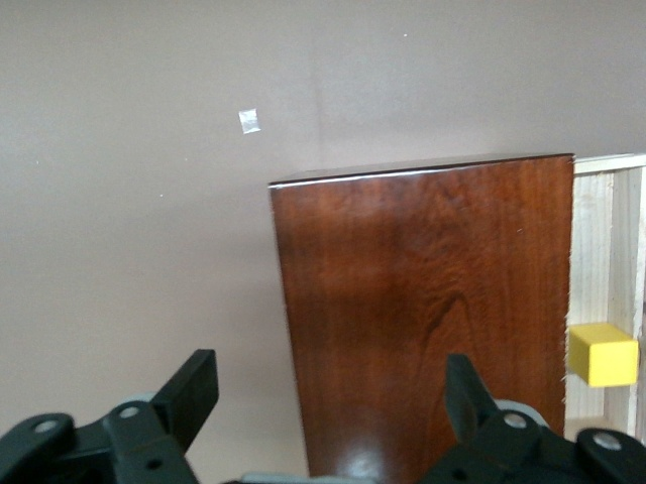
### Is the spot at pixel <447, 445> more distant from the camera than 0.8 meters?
Nope.

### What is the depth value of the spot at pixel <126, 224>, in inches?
~22.5 inches.

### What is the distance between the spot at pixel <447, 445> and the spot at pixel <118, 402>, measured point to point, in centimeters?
~52.9 centimeters.

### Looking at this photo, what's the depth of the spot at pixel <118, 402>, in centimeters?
~63.7 centimeters.

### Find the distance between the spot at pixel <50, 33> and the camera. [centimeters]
~51.8 centimeters.

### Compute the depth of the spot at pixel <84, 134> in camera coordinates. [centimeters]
~54.6 centimeters.

